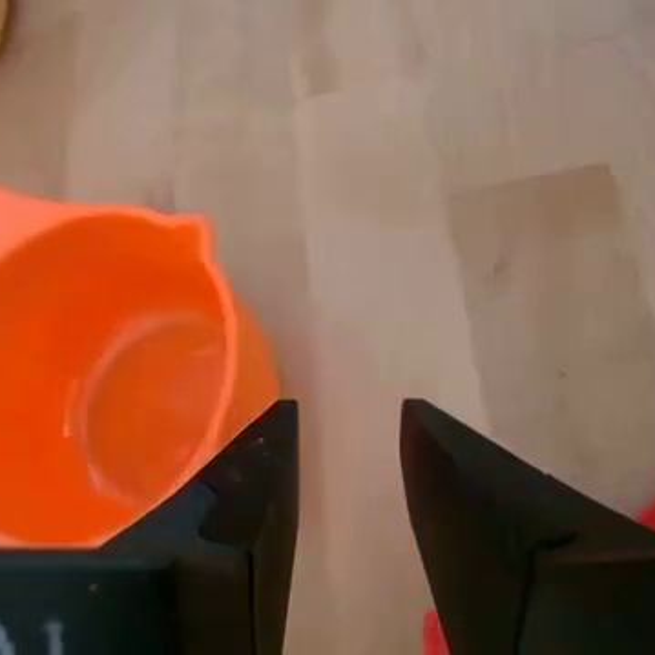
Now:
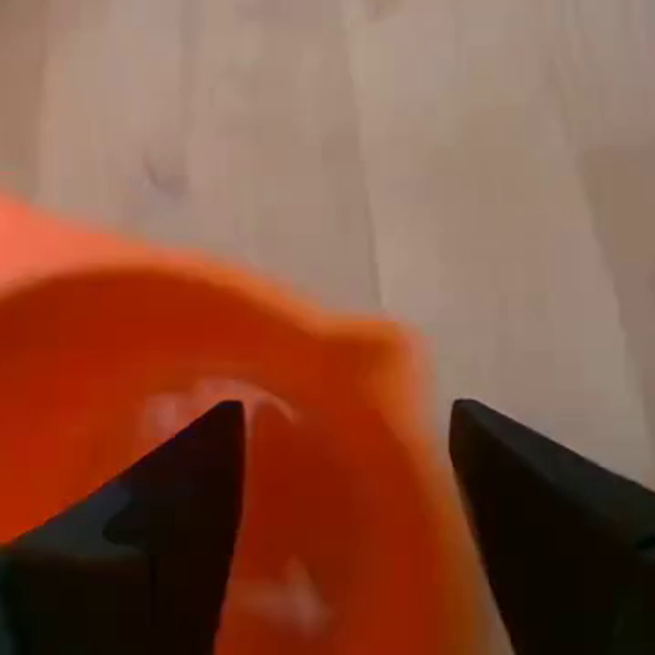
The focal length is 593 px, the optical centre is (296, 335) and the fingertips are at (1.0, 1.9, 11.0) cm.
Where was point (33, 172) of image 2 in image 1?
[65, 192]
